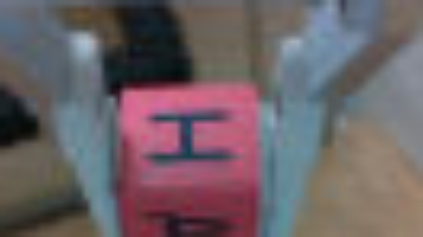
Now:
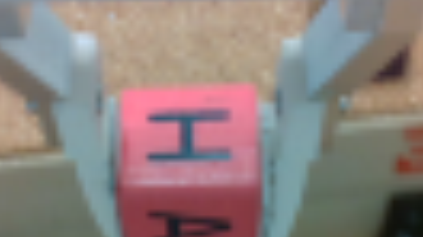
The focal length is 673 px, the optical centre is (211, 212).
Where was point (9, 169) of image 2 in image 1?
out of view
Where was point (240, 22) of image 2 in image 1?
out of view
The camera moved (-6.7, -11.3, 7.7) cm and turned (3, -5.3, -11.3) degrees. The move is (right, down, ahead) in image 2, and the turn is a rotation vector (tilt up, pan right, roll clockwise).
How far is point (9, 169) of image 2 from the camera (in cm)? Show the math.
Match in image 1: out of view, so can't triangulate
Depth by eye ≈ 25.9 cm
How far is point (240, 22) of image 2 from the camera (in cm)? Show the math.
Match in image 1: out of view, so can't triangulate
Depth by eye ≈ 30.4 cm
